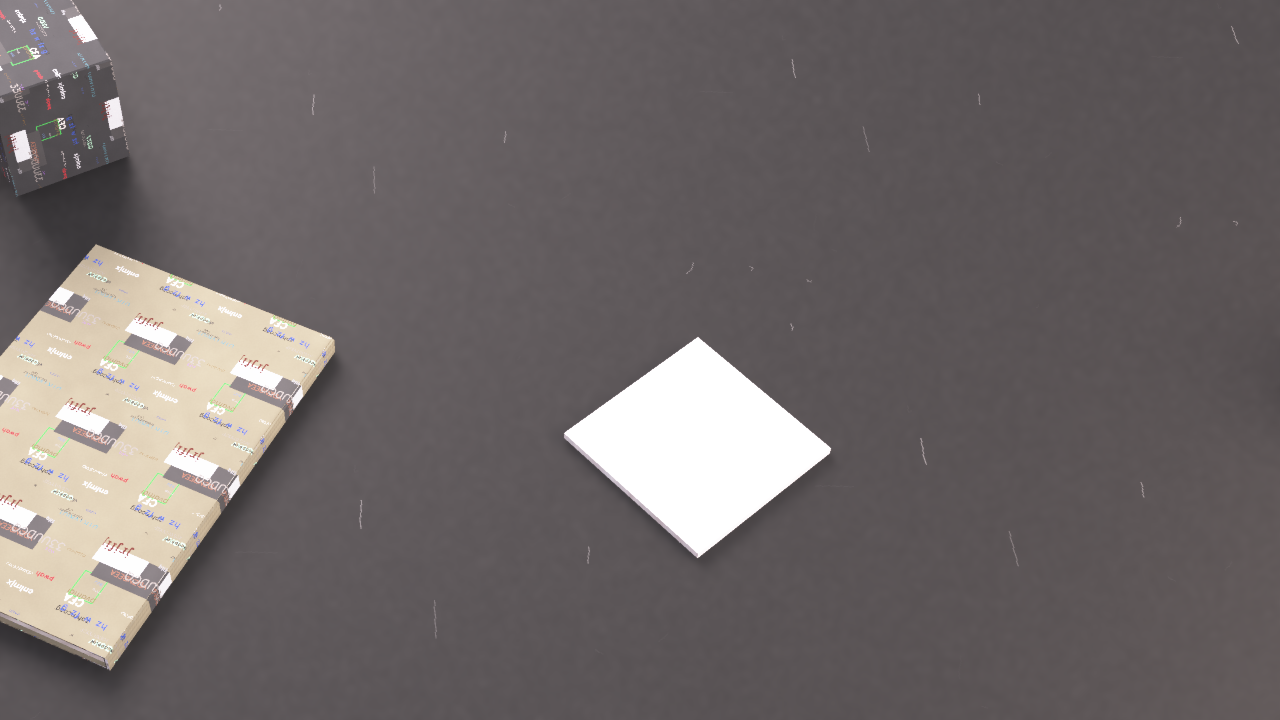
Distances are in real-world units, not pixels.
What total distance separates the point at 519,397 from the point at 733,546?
0.138 meters

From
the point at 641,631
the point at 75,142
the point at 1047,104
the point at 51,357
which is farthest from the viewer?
the point at 1047,104

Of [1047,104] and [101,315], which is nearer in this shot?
[101,315]

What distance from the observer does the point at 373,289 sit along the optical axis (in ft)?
3.357

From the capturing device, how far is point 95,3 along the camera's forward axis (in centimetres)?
114.6

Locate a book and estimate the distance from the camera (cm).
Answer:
(130, 441), 93.8 cm

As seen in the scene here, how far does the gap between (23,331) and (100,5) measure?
0.261m

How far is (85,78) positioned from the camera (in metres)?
1.013

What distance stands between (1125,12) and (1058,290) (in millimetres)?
248

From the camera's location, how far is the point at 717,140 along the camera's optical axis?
1.112 m

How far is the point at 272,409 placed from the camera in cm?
95.6

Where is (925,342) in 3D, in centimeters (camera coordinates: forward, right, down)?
(102.8, 15.3, -0.9)

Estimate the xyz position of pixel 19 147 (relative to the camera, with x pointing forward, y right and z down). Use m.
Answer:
(1.021, -0.330, -0.113)

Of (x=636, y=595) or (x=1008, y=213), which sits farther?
(x=1008, y=213)

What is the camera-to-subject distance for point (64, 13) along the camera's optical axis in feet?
3.388

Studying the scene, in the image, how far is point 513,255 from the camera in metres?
1.045

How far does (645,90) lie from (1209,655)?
458 mm

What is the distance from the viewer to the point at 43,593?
0.881 meters
